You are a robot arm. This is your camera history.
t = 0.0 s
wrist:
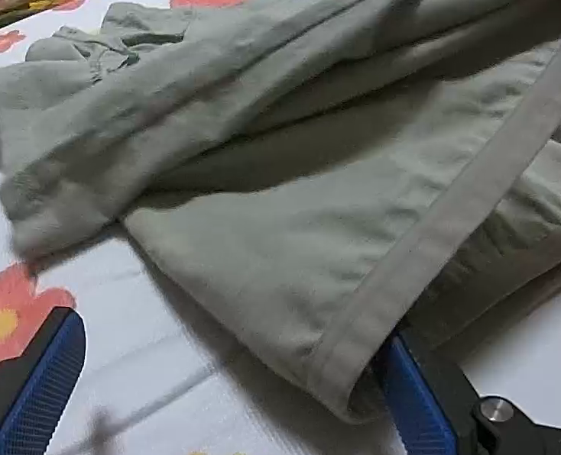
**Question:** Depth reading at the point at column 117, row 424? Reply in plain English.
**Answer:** From the lens, the point at column 117, row 424 is about 5 in away.

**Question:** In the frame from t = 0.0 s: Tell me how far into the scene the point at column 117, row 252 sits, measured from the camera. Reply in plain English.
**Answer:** The point at column 117, row 252 is at a depth of 7 in.

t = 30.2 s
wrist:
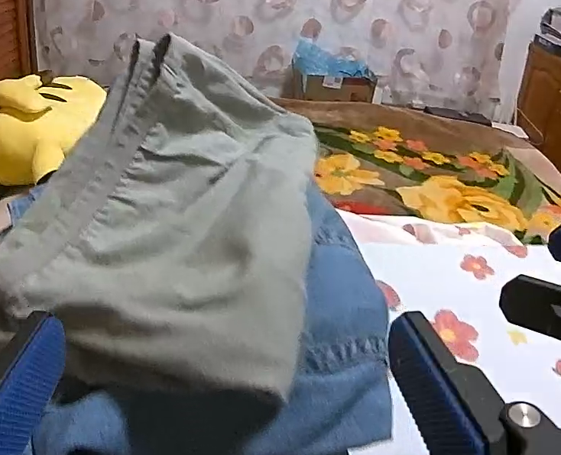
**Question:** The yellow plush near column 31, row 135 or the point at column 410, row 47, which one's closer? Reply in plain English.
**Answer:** In the depth comparison of the point at column 410, row 47 and the yellow plush near column 31, row 135, the closer one is the yellow plush near column 31, row 135.

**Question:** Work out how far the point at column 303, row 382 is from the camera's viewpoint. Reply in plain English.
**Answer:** Measured from the camera, the point at column 303, row 382 is 7 in away.

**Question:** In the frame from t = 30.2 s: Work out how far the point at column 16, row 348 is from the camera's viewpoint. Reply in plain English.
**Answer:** From the look of it, the point at column 16, row 348 is 3 in from the camera.

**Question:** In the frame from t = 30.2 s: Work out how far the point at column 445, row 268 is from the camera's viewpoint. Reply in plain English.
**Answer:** From where the picture was taken, the point at column 445, row 268 is about 16 in away.

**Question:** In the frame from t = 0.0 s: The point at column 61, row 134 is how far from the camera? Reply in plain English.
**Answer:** The point at column 61, row 134 has a depth from the camera of 6 in.

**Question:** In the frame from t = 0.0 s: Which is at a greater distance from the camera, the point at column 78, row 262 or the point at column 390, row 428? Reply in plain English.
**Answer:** Between the point at column 78, row 262 and the point at column 390, row 428, the one lying at greater depth is the point at column 78, row 262.

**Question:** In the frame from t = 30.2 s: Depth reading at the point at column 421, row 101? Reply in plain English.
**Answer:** The distance from the camera to the point at column 421, row 101 is 81 in.

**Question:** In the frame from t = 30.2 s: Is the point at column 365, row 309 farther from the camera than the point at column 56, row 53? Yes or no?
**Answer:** no

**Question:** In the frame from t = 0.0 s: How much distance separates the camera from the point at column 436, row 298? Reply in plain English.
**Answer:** The point at column 436, row 298 is at a depth of 6 in.

